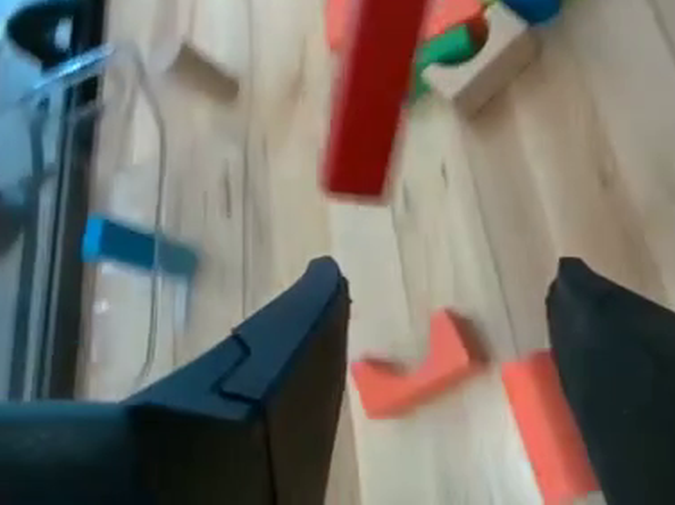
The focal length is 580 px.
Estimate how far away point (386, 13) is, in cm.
11.4
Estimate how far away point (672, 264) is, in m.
0.273
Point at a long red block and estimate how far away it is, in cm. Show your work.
Location: (361, 165)
Endpoints: (355, 20), (418, 33)
Span in the image = sqrt((418 - 355)^2 + (33 - 20)^2) = 64 px
Physical span ≈ 1.3 cm
Depth = focal length * physical span / span in the image = 580 * 1.3 / 64 = 11.8 cm
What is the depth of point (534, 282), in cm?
29.9
